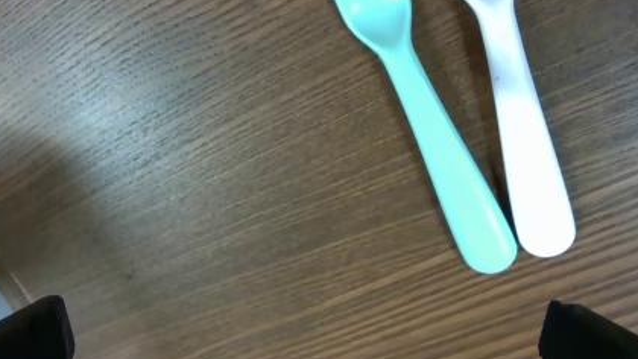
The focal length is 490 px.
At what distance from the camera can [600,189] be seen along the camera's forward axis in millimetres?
195

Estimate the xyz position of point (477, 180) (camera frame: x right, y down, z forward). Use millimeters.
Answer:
(62, 0, 194)

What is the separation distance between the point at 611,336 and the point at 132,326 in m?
0.238

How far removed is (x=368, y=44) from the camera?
0.180 metres

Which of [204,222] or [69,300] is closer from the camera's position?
[204,222]

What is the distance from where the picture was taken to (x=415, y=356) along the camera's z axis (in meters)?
0.240

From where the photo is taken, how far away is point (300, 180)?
0.704 feet

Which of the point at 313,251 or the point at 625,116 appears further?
the point at 313,251

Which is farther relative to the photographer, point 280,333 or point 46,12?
point 280,333

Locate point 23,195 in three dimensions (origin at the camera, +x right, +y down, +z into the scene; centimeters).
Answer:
(-14.5, 0.8, 24.1)

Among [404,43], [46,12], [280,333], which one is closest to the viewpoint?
[404,43]

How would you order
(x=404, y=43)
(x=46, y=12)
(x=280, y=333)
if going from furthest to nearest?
(x=280, y=333) > (x=46, y=12) > (x=404, y=43)

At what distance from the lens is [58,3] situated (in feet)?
0.660

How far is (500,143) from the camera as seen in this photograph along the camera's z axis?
0.194 metres

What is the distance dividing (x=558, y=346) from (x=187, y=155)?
0.548ft

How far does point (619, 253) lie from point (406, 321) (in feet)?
0.311

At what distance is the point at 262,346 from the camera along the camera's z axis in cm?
25.2

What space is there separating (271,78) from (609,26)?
12.8 cm

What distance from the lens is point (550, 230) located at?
19.8 centimetres

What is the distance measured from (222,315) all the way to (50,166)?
10.9 cm

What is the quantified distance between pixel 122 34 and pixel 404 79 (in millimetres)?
119

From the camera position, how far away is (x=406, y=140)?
20.0cm

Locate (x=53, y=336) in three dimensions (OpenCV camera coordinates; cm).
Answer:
(-4.8, 2.8, 9.0)
